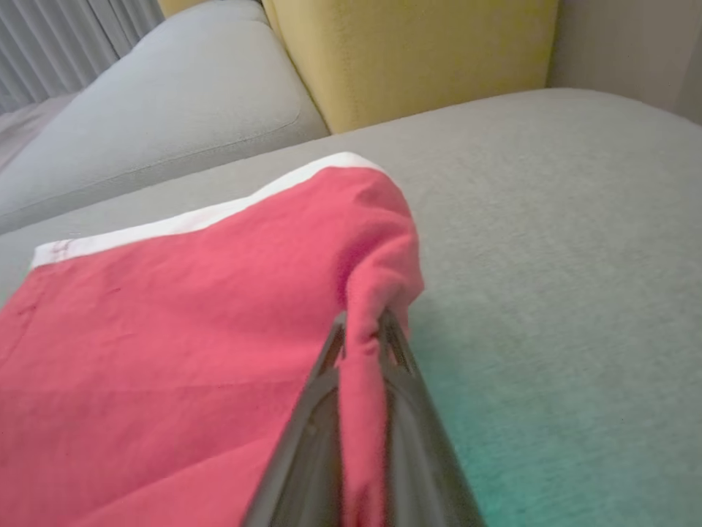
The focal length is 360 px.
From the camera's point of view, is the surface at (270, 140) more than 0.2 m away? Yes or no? Yes.
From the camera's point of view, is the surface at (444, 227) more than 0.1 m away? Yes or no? Yes.
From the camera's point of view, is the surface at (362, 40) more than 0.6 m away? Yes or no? No.
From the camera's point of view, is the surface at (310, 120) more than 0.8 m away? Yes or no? No.
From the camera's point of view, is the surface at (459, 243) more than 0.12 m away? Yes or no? Yes.
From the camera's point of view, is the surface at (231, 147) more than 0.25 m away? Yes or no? Yes.
